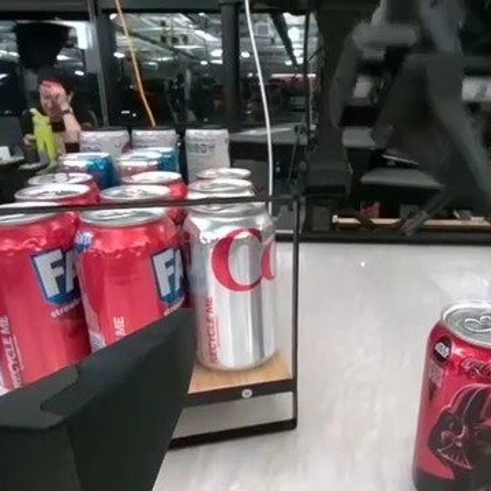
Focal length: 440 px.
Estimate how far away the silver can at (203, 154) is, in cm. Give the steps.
Actual size: about 5.4 cm
Edge pixels: (185, 155), (228, 153)
Size in pixels = sqrt((228 - 185)^2 + (155 - 153)^2) = 43 px
Distance from the camera = focal length * actual size / size in pixels = 440 * 5.4 / 43 = 55.3 cm
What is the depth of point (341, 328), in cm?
48.2
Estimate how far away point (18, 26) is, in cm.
282.3
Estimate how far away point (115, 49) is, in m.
2.873
